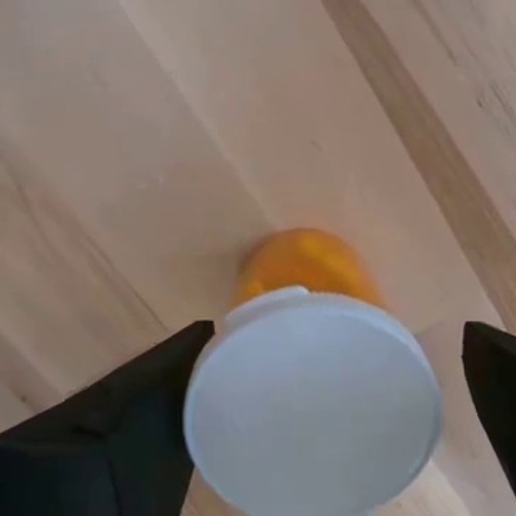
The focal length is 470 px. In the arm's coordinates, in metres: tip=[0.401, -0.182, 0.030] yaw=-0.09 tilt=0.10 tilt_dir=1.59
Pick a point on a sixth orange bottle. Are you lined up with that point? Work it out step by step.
Sixth orange bottle: pixel (308, 394)
Where the gripper would land: (347, 337)
Gap right in the image ≈ -0.010 m
Gap up in the image ≈ 0.005 m, after correcting for the viewing angle (in raw pixels, the point is below the landing spot)
Image right, in the arm's axes = (cos(yaw), sin(yaw)) = (cos(-0.09), sin(-0.09)) = (0.996, -0.090)
Image up, in the arm's axes = (-sin(yaw), cos(yaw)) = (0.090, 0.996)
Move = gap right * image right + gap up * image up = -0.010 * (0.996, -0.090) + 0.005 * (0.090, 0.996) = (-0.010, 0.006) m
New position = tip + move = (0.401, -0.182) + (-0.010, 0.006) = (0.391, -0.176) m
Length of the move = sqrt((-0.010)^2 + 0.006^2) = 0.012 m
Lined up (within 0.02 m)? 0.012 < 0.02, so yes
